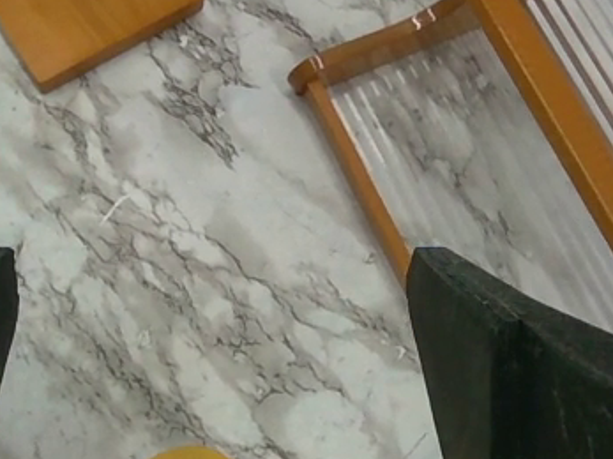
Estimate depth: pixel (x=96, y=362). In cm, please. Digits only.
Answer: 39.1
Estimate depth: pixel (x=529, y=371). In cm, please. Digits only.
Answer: 9.5
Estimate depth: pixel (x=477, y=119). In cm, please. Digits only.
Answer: 47.6
